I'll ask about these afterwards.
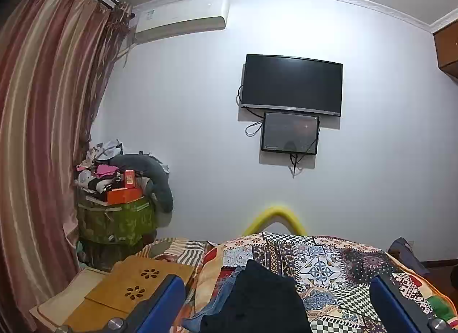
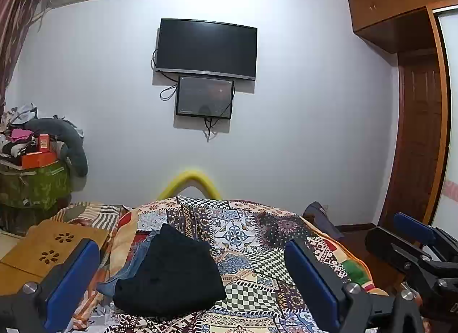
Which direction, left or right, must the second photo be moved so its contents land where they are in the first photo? right
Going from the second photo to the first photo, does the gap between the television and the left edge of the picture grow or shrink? grow
